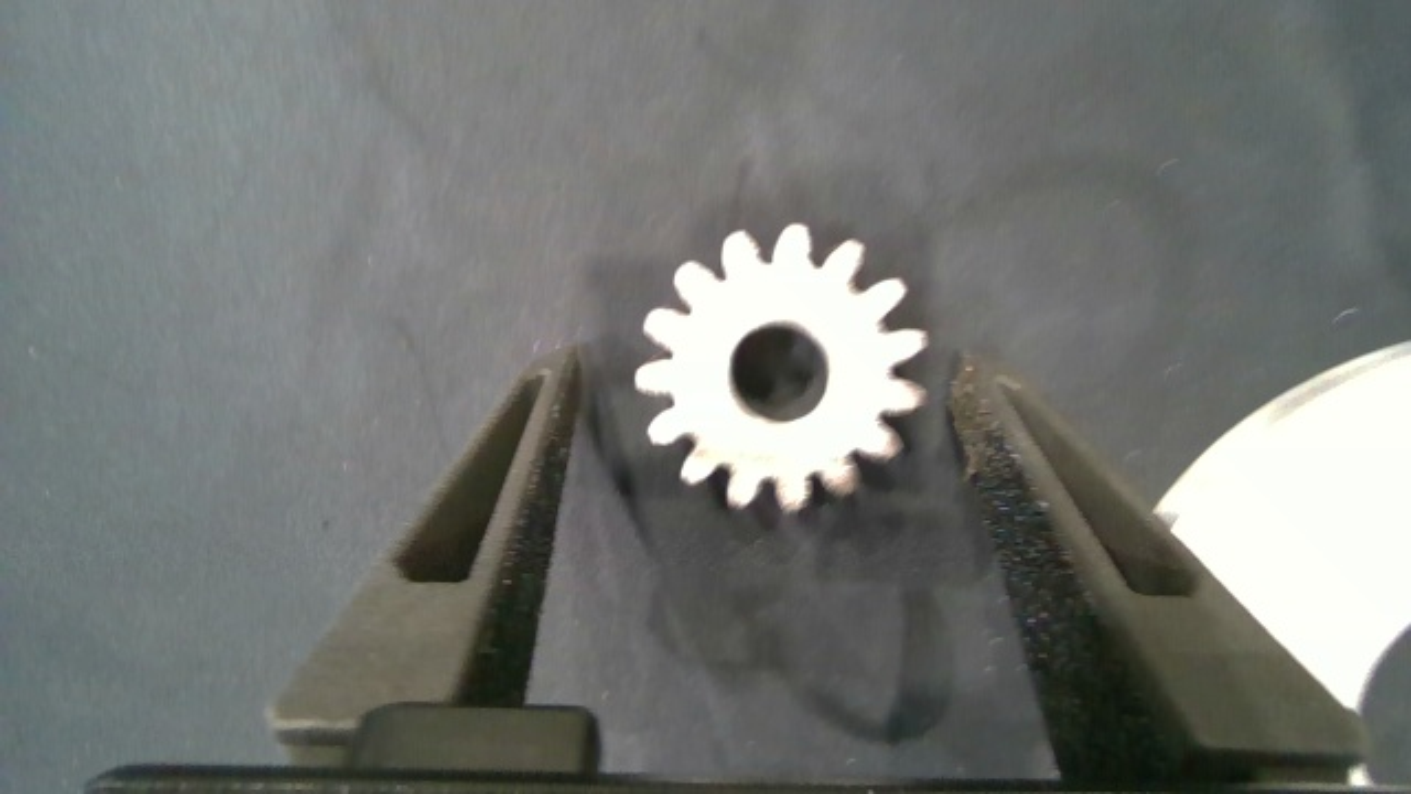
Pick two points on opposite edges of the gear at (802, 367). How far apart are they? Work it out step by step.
Physical size ~ 3.7 cm
Opposite edges: (649, 362), (892, 371)
Size in pixels = sqrt((892 - 649)**2 + (371 - 362)**2) = 243 px
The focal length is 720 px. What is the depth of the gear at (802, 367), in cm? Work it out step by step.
Distance = focal length * physical size / size in pixels = 720 * 3.7 / 243 = 11.0 cm
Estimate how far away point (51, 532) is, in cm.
14.4
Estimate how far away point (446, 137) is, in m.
0.129
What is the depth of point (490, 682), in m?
0.073
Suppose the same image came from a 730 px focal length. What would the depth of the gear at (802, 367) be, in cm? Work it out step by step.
Distance = focal length * physical size / size in pixels = 730 * 3.7 / 243 = 11.1 cm
